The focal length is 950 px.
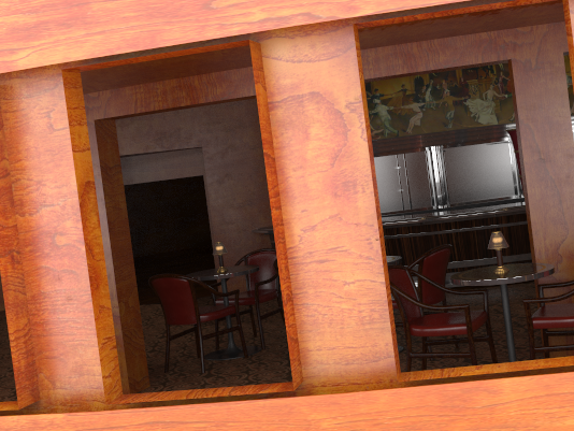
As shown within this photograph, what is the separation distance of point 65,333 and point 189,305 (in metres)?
3.31

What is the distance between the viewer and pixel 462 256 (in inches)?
509

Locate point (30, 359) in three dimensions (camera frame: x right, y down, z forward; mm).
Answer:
(-1150, 646, 4392)

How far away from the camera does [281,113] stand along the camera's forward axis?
13.1ft

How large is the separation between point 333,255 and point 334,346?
15.2 inches

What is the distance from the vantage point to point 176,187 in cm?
2869

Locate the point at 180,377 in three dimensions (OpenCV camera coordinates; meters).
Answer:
(-0.83, 1.27, 7.58)

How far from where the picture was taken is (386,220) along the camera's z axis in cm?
1312

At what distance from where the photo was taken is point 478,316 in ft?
19.5

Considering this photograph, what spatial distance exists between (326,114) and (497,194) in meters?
12.4

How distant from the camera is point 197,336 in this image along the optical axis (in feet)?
27.1

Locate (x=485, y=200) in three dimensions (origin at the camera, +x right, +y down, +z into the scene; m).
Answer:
(3.34, -0.25, 15.88)

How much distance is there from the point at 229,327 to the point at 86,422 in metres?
4.17

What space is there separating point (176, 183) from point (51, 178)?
2450 cm

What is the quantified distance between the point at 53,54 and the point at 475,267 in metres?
9.69

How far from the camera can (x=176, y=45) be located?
13.4 feet

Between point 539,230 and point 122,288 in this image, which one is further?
point 122,288

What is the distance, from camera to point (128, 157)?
15.8m

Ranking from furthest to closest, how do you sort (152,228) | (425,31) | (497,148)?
(152,228), (497,148), (425,31)

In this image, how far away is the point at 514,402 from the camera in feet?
12.1

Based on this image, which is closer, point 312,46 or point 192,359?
point 312,46

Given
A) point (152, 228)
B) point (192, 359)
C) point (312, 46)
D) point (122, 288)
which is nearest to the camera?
point (312, 46)

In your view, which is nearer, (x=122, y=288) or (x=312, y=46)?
(x=312, y=46)
